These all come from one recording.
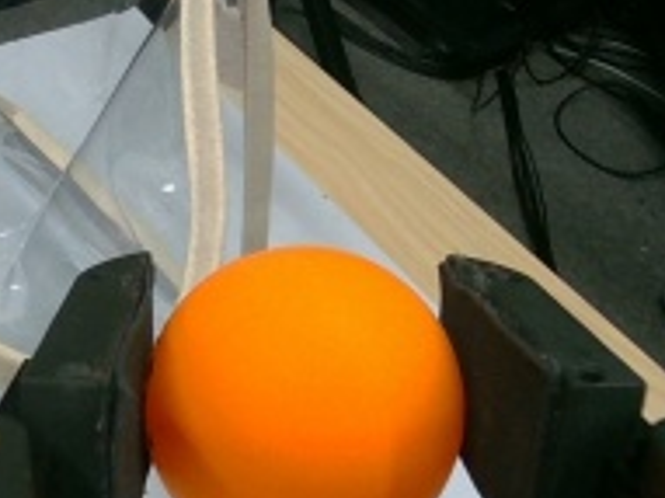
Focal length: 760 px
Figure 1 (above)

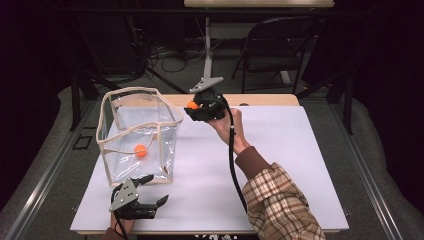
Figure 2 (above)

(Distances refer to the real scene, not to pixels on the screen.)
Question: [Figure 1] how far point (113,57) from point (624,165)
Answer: 1.35 metres

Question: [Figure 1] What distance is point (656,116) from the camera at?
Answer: 1.75 metres

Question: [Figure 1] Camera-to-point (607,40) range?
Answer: 1.90 metres

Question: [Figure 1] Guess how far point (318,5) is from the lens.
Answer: 1.39 metres

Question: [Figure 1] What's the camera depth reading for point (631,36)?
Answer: 1.91 metres

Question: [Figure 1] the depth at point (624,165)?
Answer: 1.61 metres

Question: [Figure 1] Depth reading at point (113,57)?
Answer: 0.47 metres

